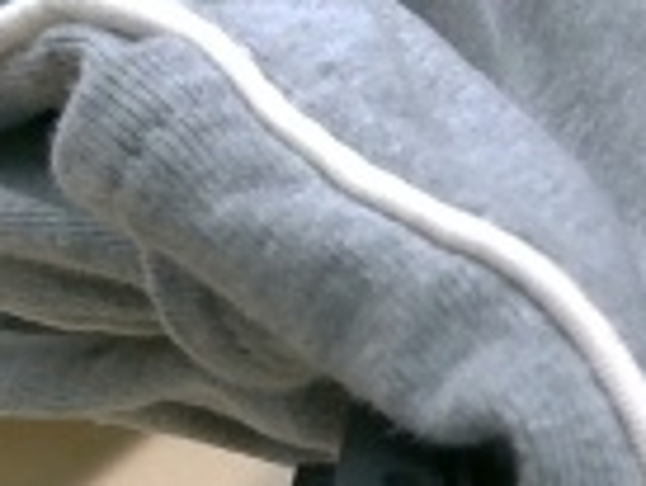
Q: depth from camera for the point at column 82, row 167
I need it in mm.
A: 88
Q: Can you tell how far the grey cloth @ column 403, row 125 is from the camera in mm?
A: 87
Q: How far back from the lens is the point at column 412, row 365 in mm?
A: 79
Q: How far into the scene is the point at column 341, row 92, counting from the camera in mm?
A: 88
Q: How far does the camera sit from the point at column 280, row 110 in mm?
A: 84
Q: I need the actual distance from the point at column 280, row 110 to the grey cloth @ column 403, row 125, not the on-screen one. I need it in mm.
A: 11
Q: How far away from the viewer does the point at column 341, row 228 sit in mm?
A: 79
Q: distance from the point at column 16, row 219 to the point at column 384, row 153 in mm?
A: 37
